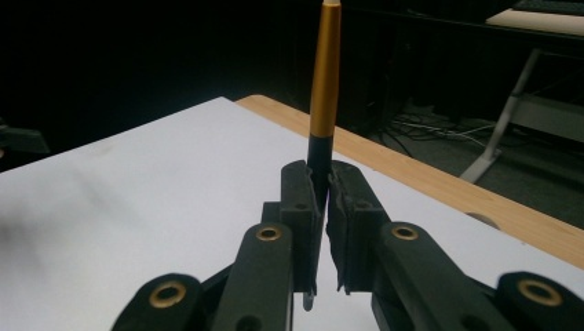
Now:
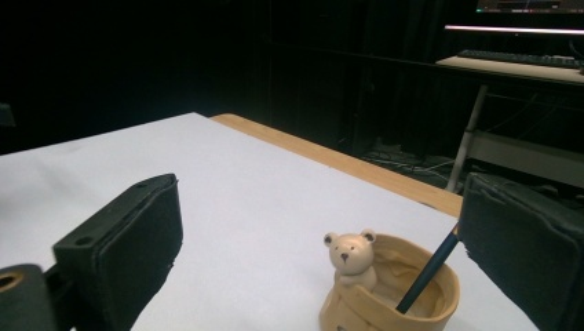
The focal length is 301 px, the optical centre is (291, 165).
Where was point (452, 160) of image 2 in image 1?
[491, 124]
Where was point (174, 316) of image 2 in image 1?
out of view
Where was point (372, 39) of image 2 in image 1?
out of view
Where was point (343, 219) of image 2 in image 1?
hidden
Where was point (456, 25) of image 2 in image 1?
out of view
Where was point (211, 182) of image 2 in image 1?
[249, 192]
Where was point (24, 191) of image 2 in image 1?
[64, 206]
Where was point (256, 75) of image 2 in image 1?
[281, 37]
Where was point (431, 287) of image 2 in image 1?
out of view
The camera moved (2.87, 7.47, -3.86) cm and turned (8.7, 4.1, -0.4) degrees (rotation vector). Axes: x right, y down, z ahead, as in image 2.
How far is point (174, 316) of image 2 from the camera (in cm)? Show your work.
Match in image 1: out of view, so can't triangulate
Depth by eye ≈ 24.8 cm
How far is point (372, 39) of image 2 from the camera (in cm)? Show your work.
Match in image 1: out of view, so can't triangulate
Depth by eye ≈ 179.7 cm
